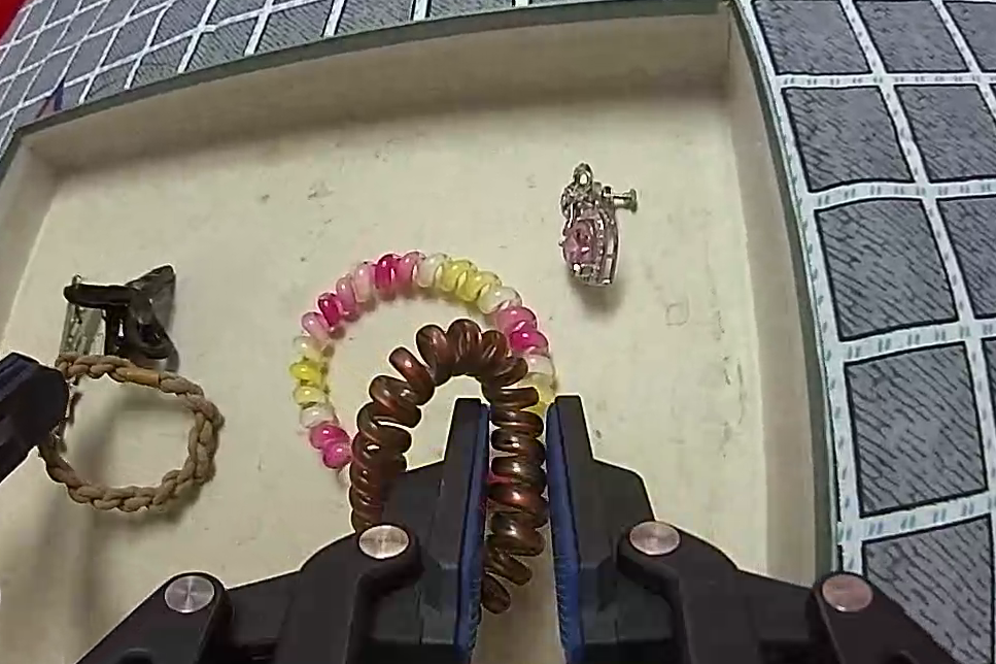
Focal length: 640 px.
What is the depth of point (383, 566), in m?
0.070
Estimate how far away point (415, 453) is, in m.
0.143
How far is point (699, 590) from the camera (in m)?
0.065
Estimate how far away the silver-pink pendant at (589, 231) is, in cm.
15.8
